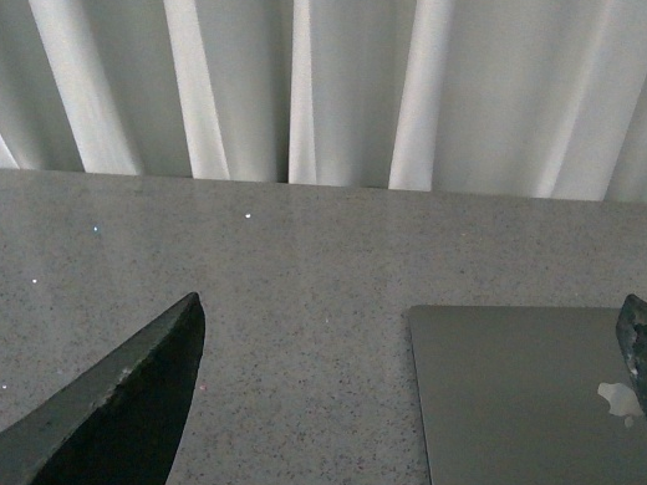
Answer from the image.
finger alignment to the laptop ... right by 4.7 inches and down by 9.7 inches
the laptop ahead of fingertips along the approach axis ... 7.4 inches
